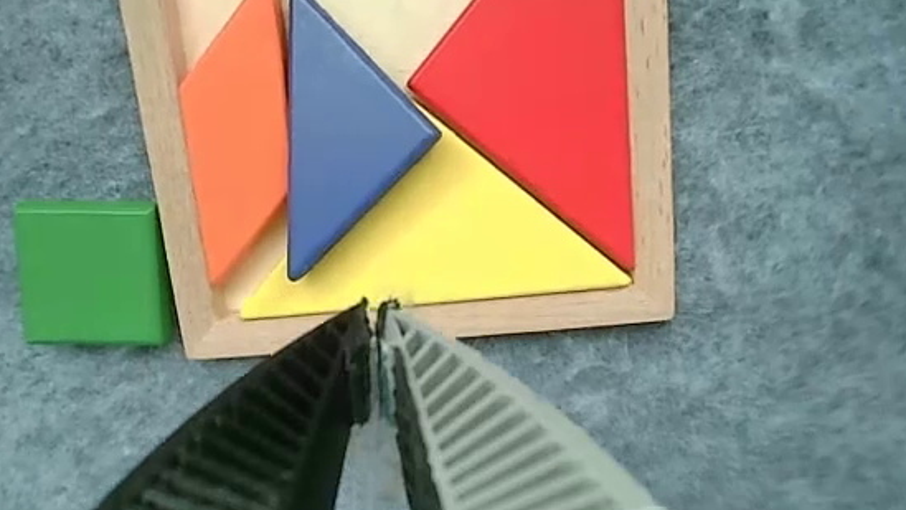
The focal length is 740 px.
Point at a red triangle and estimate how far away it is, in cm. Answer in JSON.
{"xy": [525, 76], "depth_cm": 16.6}
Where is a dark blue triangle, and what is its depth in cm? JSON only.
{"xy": [360, 134], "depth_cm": 16.7}
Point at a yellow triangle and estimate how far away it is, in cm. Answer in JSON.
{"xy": [456, 233], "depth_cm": 17.5}
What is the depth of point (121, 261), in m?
0.181
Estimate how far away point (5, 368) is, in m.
0.199
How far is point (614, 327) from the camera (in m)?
0.188
